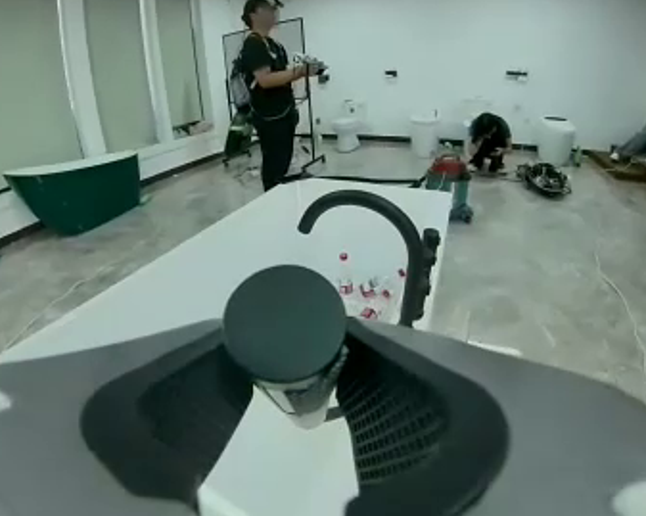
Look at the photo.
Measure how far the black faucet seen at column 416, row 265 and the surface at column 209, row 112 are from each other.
4.34 m

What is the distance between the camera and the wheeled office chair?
no wheeled office chair in this image

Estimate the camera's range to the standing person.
1.76 m

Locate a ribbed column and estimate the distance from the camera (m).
no ribbed column visible

